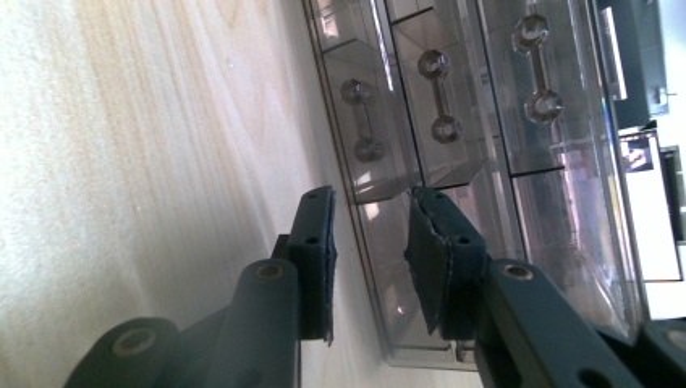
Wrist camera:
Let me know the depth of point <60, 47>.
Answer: Roughly 7.1 cm from the viewpoint.
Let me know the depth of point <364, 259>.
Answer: Roughly 16.3 cm from the viewpoint.
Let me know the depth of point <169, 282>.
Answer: Roughly 8.2 cm from the viewpoint.
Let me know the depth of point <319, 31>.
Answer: Roughly 15.6 cm from the viewpoint.
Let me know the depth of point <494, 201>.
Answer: Roughly 13.7 cm from the viewpoint.
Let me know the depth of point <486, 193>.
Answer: Roughly 13.8 cm from the viewpoint.
